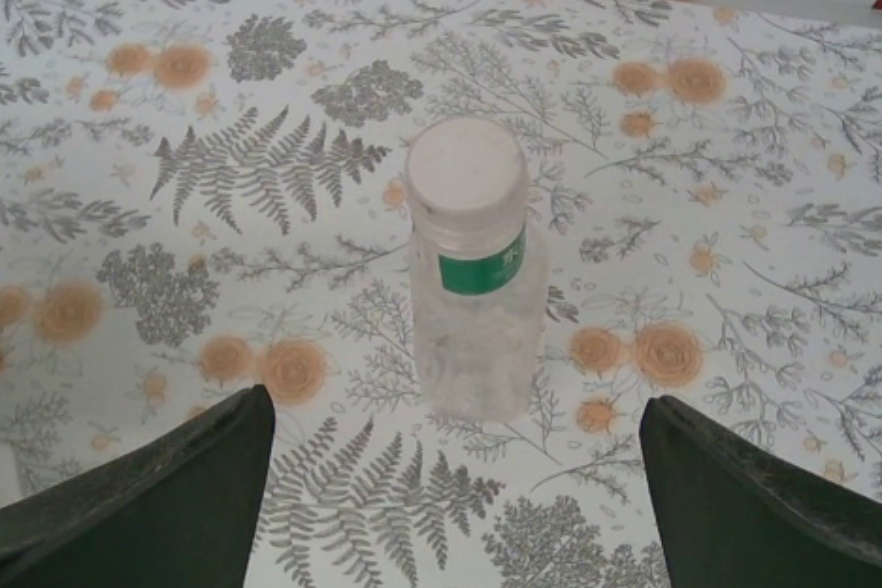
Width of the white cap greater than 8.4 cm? No.
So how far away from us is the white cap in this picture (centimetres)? 24.0 cm.
